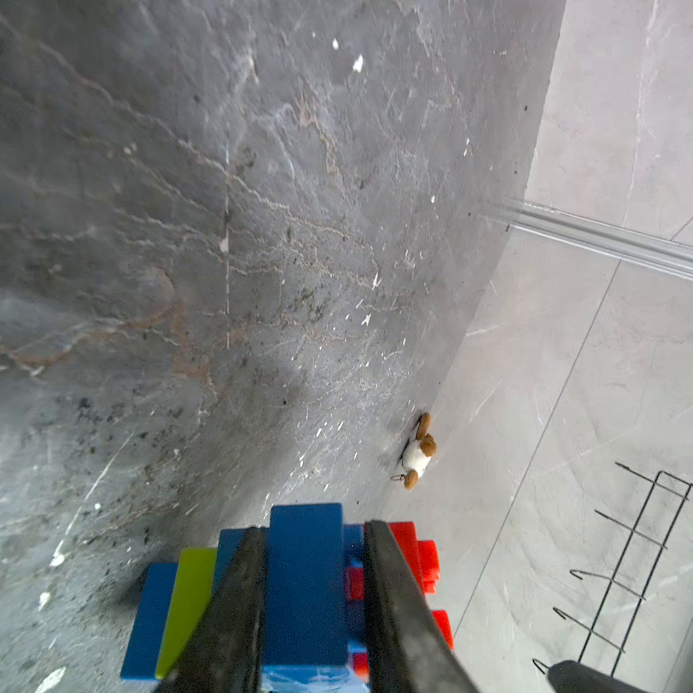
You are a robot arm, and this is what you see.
- the blue brick @ (306, 576) left-right offset: 0.2 centimeters to the left
